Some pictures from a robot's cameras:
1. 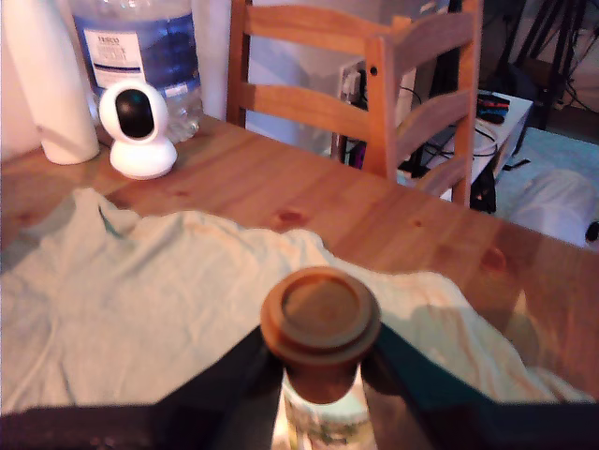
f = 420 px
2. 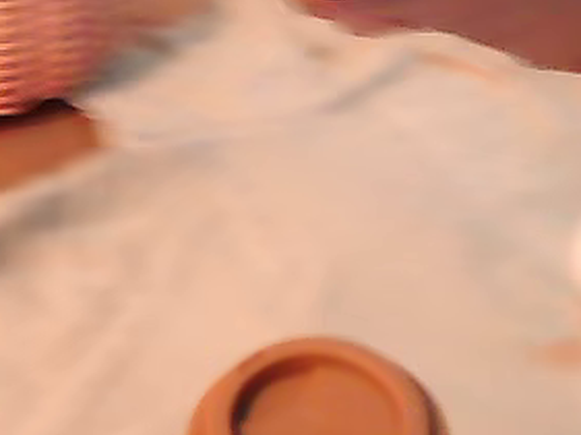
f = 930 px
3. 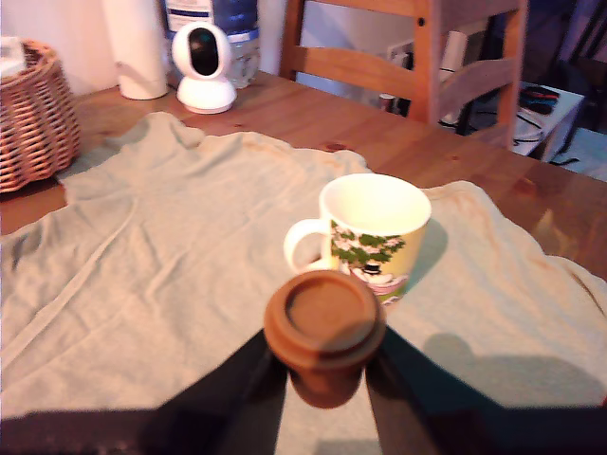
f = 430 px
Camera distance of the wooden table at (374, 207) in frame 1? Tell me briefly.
It's about 52.8 centimeters away.

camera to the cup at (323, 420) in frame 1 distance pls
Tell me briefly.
23.4 centimeters or so.

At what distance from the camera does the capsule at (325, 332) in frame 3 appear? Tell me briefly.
It's 9.8 centimeters away.

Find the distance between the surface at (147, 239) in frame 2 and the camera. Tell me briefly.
41.0 centimeters, roughly.

